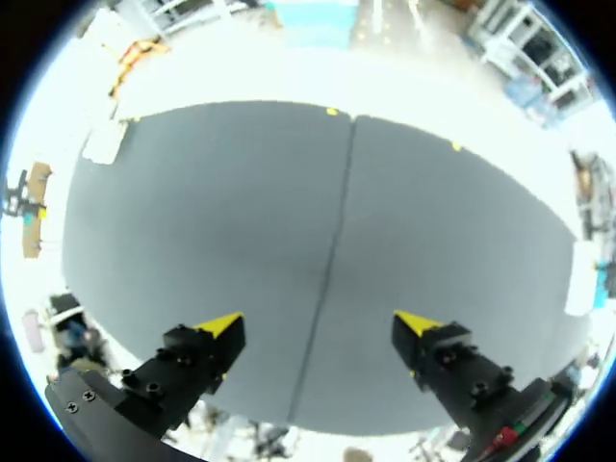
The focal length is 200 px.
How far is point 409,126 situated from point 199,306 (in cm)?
53.6

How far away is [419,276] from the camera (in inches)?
12.80

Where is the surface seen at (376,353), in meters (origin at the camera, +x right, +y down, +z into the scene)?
(0.107, 0.207, 0.321)

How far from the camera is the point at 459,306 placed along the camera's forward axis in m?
0.322

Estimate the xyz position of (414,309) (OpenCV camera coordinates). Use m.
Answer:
(0.172, 0.124, 0.323)

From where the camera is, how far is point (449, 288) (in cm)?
32.4

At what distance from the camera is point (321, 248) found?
0.328 m

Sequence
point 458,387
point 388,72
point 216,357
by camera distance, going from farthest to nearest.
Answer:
point 388,72 > point 216,357 > point 458,387

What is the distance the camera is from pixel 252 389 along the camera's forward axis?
1.050 ft

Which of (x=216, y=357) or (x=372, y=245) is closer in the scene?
(x=216, y=357)

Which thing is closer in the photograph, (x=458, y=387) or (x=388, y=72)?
(x=458, y=387)

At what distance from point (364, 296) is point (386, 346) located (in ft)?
0.356

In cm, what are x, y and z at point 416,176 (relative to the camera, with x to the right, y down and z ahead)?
(17.9, -11.5, 33.1)

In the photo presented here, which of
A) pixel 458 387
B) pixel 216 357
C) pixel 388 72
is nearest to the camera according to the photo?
pixel 458 387

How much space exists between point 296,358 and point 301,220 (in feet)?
0.798

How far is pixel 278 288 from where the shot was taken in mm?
327

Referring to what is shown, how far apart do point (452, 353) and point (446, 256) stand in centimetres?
32.6

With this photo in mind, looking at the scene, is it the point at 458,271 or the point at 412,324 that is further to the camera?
the point at 458,271

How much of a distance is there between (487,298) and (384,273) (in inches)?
10.67

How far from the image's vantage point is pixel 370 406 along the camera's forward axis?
31.6 cm

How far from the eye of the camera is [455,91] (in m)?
0.288

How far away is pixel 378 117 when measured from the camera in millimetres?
334

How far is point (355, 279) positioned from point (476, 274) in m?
0.265
